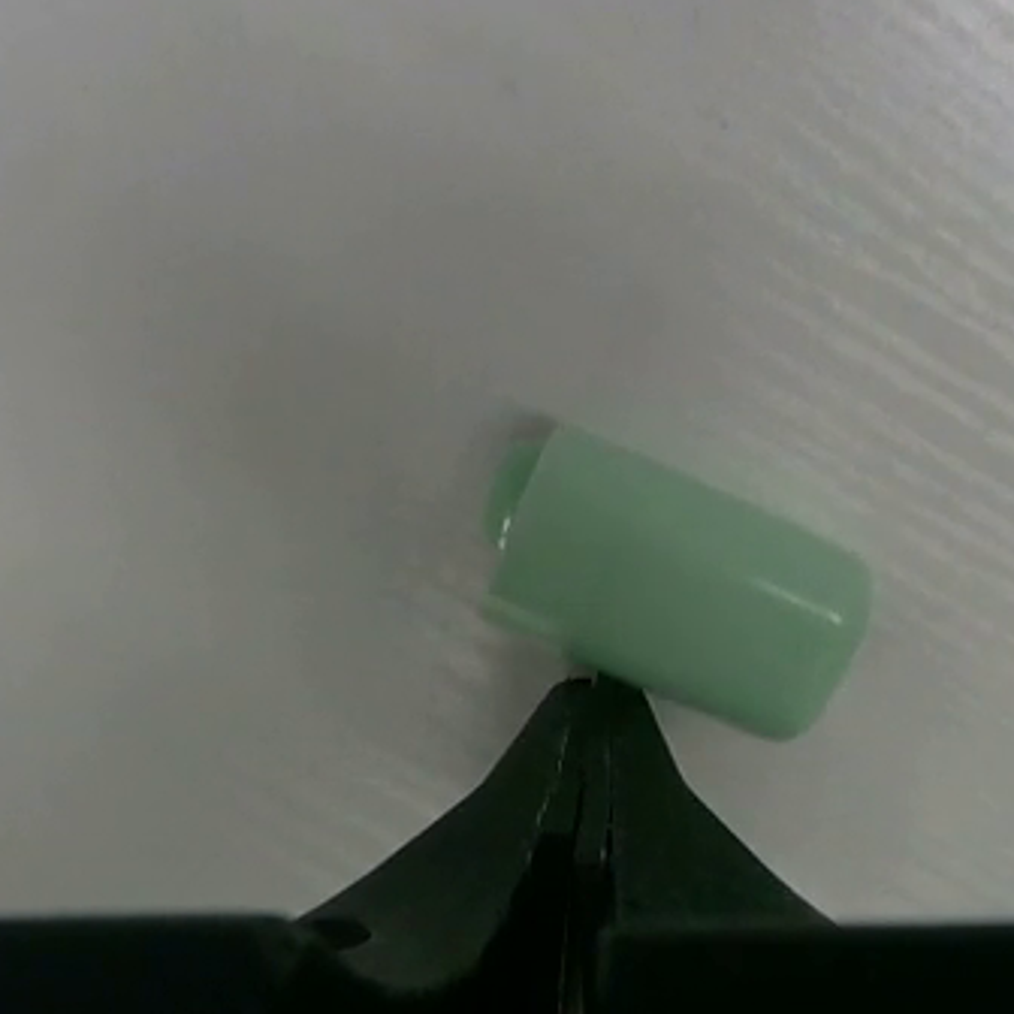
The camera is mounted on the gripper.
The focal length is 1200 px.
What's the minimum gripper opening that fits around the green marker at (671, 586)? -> roughly 24mm
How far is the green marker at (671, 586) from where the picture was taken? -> It's 133mm away.
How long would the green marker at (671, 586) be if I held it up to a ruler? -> It's about 44mm long.
